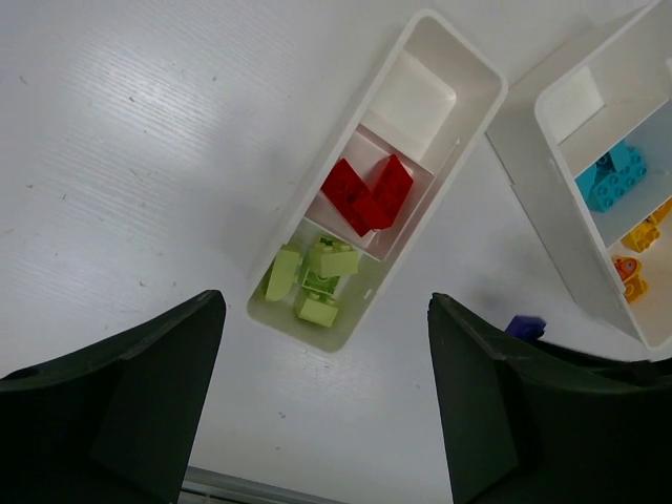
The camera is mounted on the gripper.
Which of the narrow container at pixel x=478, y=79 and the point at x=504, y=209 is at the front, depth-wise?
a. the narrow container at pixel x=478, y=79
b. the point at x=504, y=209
a
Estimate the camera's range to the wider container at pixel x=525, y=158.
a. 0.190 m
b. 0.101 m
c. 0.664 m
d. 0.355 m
d
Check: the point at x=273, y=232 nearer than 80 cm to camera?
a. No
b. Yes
b
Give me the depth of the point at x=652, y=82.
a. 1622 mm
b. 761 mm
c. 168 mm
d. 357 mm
d
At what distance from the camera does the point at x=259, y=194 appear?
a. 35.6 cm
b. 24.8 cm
a
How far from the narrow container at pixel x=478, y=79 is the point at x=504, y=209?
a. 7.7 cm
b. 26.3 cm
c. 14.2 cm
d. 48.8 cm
c
